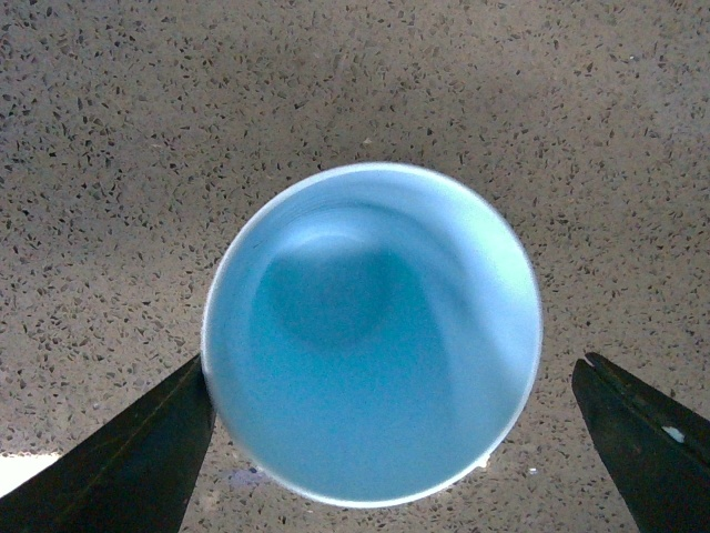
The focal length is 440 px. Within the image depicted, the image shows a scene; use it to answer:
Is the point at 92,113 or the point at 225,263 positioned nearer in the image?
the point at 225,263

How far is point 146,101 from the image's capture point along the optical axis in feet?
0.540

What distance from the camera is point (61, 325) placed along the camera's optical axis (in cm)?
16.6

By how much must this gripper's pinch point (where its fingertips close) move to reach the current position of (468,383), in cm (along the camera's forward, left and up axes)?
(1.1, -2.0, -0.7)

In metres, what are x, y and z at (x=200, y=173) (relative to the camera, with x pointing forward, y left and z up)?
(0.169, 0.059, 0.038)

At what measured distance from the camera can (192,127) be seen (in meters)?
0.167

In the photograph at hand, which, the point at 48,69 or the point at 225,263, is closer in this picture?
the point at 225,263

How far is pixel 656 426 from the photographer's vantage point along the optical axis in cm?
7.6

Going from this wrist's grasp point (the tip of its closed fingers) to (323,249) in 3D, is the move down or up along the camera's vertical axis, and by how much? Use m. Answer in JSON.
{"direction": "up", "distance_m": 0.030}

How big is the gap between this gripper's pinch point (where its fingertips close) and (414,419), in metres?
0.023

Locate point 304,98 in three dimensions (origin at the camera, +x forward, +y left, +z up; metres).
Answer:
(0.173, 0.020, 0.068)

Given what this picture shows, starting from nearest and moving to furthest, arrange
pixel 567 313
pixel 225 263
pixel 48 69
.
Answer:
pixel 225 263, pixel 48 69, pixel 567 313

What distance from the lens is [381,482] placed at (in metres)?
0.097

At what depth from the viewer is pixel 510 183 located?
0.186m

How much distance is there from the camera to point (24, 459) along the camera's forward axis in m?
0.168

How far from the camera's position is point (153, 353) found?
0.171 m

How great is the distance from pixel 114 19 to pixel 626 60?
0.208 meters

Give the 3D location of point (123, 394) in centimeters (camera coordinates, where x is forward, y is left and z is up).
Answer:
(17.1, 9.0, -4.7)

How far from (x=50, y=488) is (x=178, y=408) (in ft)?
0.074

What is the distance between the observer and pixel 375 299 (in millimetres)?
175

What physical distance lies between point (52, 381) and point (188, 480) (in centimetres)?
11.5

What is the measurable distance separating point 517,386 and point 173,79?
6.22 inches

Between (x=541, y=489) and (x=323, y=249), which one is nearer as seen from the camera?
(x=323, y=249)

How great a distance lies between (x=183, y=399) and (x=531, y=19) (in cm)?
19.5

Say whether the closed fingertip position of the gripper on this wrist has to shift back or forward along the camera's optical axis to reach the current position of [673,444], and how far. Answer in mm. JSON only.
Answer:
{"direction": "back", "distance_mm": 28}

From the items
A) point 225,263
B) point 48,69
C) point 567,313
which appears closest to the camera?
point 225,263

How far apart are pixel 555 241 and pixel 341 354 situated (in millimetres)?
105
